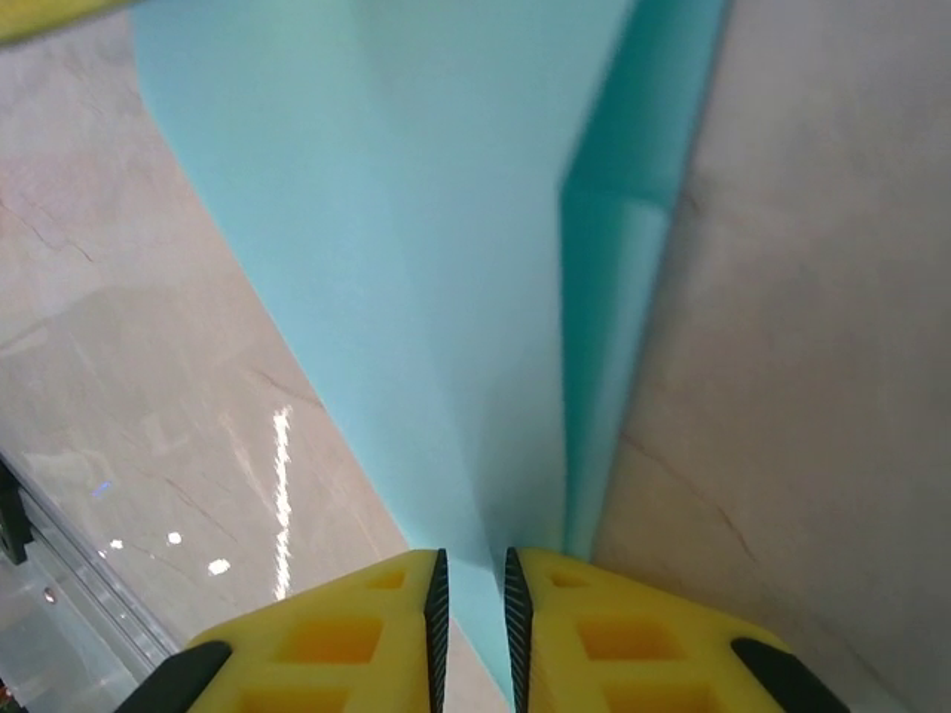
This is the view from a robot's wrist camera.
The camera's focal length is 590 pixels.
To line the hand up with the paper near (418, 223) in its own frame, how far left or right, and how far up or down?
left 0.9 cm, up 5.3 cm

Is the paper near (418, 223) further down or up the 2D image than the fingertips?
up

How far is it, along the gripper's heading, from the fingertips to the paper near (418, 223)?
1.3 cm

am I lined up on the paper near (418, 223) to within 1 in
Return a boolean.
false

